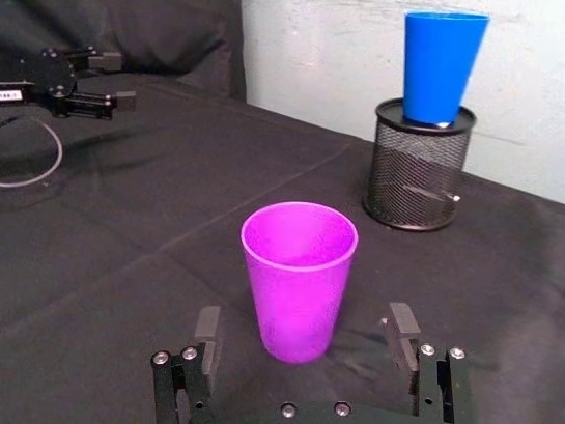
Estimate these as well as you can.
- the purple cup @ [300, 274] - width (mm): 54
- the purple cup @ [300, 274] end-to-end length (mm): 94
- the purple cup @ [300, 274] observed depth (mm): 196
